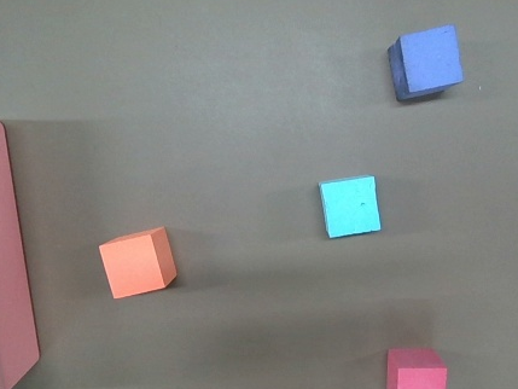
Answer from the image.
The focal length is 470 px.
Vertical direction of the block near <137, 259> from the light blue foam cube near <349, 198> in the frame: down
Moving the block near <137, 259> over to the light blue foam cube near <349, 198> requires a horizontal shift in the frame to the right.
